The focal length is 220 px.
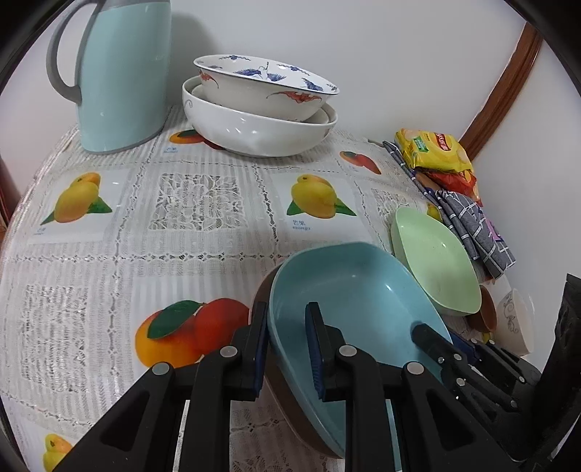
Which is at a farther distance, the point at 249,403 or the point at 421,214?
the point at 421,214

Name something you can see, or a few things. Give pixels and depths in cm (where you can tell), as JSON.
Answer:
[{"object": "white bowl", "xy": [257, 130], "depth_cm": 18.3}, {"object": "brown-pink plate", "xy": [287, 410]}, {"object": "painted porcelain bowl", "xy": [265, 91], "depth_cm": 16.4}]

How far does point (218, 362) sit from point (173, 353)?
68mm

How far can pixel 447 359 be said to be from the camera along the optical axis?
0.11 metres

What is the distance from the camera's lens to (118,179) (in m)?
0.17

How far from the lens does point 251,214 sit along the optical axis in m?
0.19

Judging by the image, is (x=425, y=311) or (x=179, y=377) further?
(x=425, y=311)

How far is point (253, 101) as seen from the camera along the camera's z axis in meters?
0.17

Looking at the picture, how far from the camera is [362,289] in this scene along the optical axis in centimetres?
16.7

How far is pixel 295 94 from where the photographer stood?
17.1 cm

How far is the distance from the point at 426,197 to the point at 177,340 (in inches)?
17.33

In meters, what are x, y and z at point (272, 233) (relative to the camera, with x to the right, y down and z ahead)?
(-0.012, -0.016, 0.185)

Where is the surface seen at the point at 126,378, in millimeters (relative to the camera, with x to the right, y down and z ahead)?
(-97, 76, 93)

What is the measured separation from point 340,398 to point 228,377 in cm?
4.0

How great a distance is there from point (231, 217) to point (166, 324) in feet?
0.33

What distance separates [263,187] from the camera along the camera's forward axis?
21.4cm

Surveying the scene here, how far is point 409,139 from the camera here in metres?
0.37

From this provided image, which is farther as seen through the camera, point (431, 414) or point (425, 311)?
point (425, 311)
